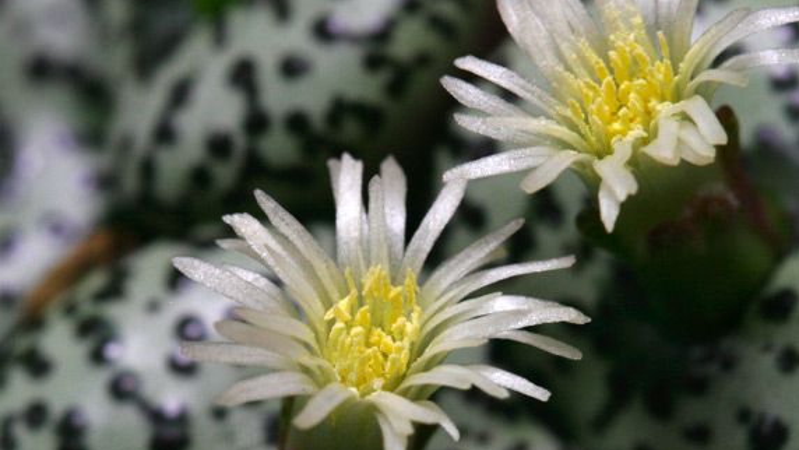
please estimate depth for the white flower at <369, 309>
Report lengths in millimetres. Format: JSON
=> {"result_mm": 82}
Checking: how far is the narrow white petal at <510, 323> from my camera right now? Report lengths in millimetres. Format: JSON
=> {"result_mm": 80}
